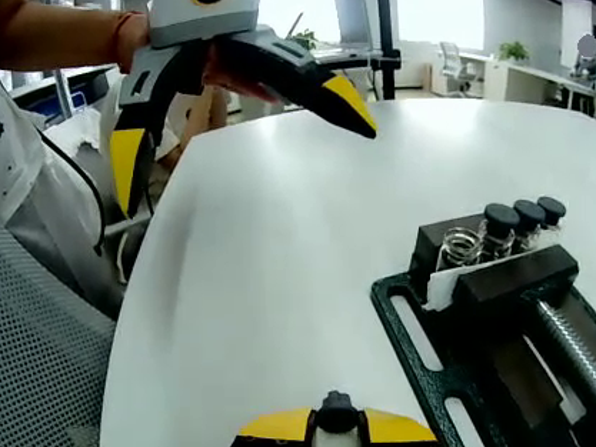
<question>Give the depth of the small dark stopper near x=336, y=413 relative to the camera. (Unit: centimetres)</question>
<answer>10.6 cm</answer>
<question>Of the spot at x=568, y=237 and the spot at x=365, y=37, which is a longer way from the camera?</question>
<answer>The spot at x=365, y=37</answer>
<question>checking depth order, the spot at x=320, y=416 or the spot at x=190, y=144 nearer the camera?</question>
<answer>The spot at x=320, y=416</answer>
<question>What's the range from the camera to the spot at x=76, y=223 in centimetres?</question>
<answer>26.5 cm</answer>
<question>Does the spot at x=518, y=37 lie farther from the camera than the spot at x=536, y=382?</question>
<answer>Yes</answer>
